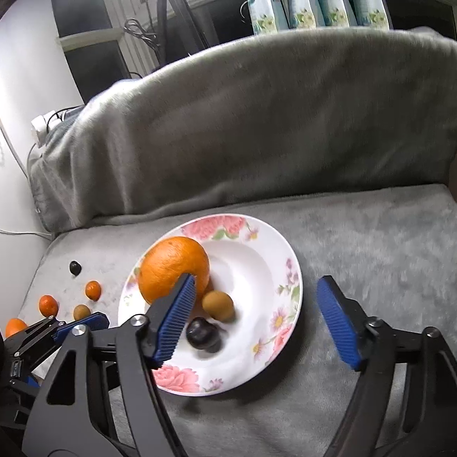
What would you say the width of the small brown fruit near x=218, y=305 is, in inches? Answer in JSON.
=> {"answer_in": 1.2}
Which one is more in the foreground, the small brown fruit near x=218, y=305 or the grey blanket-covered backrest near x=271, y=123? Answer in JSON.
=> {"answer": "small brown fruit"}
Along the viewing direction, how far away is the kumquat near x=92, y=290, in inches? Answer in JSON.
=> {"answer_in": 8.8}
